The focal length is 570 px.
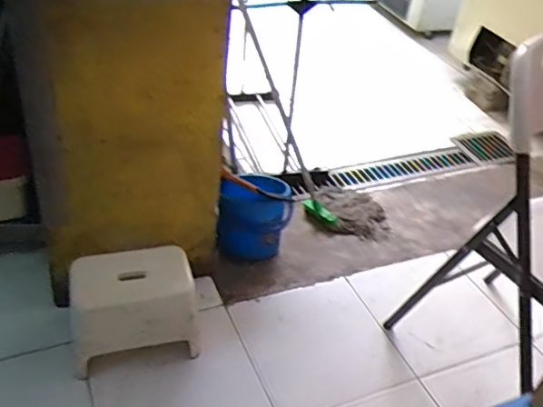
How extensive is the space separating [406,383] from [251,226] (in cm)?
68.2

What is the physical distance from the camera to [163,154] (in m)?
1.480

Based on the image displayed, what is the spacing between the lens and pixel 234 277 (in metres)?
1.791

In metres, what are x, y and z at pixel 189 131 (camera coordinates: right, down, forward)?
(-0.202, -0.177, 1.392)

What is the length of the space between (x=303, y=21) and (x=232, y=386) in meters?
1.323

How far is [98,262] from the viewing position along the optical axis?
1.464 m

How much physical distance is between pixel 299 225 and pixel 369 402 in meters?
0.891

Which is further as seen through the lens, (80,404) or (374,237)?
(374,237)

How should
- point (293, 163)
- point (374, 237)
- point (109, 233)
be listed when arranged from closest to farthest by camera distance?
1. point (109, 233)
2. point (374, 237)
3. point (293, 163)

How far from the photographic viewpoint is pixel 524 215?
119.1cm

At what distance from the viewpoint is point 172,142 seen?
1432 millimetres

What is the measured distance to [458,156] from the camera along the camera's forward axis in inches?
111.78

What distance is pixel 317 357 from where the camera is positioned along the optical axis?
1.564 meters

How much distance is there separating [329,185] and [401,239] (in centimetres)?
49.0

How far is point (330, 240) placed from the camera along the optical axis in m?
2.143

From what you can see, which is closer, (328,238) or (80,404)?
(80,404)

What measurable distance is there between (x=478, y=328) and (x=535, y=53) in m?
0.920

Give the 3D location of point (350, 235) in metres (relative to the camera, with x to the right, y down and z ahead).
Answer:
(0.297, 0.121, 2.124)

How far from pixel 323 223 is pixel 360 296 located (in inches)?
18.46

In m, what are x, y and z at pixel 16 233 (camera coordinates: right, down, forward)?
(-0.779, 0.090, 1.735)

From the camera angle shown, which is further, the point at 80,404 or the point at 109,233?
the point at 109,233

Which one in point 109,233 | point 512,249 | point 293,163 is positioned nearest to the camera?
point 512,249

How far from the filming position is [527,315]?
1.257 meters
